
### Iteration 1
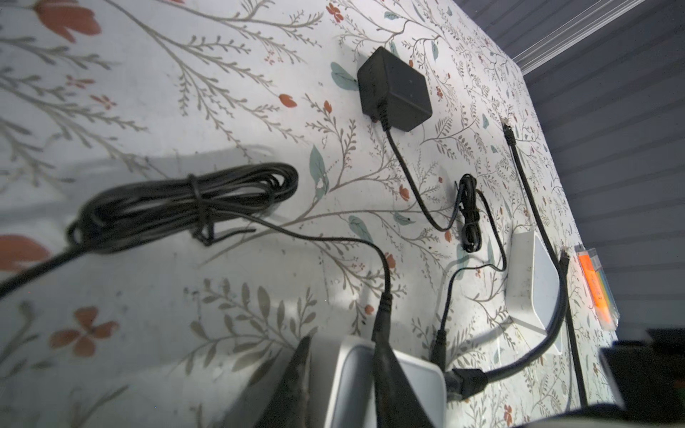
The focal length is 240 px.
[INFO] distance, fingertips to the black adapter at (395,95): 14.0 centimeters

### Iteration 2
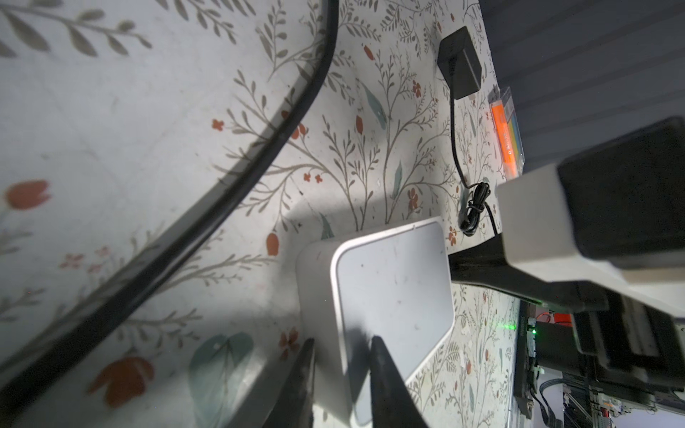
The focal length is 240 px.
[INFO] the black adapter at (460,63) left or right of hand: right

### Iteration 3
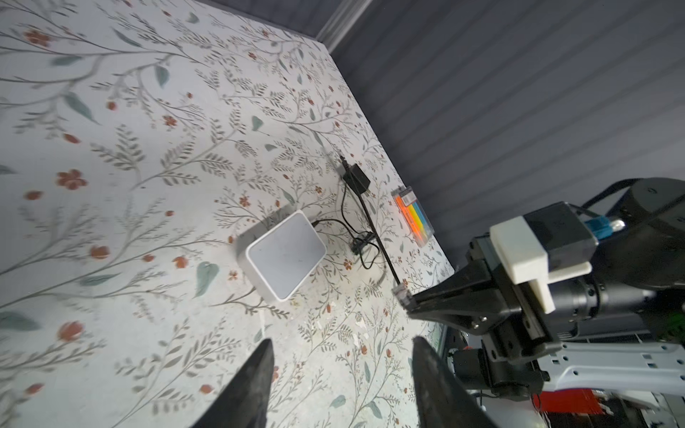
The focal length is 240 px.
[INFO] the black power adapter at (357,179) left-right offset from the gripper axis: 3.3 centimeters right
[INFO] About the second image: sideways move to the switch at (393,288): 2.4 centimeters right

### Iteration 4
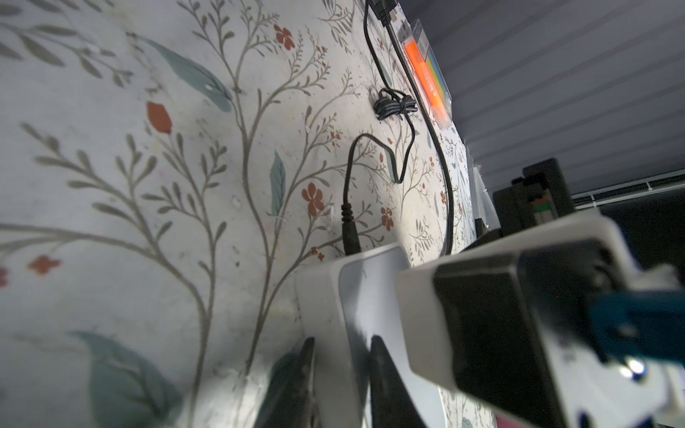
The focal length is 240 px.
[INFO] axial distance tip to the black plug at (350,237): 5.1 centimeters
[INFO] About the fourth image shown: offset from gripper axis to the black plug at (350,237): 0.6 centimeters right; 1.8 centimeters up
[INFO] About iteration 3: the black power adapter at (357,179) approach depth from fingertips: 37.6 centimeters
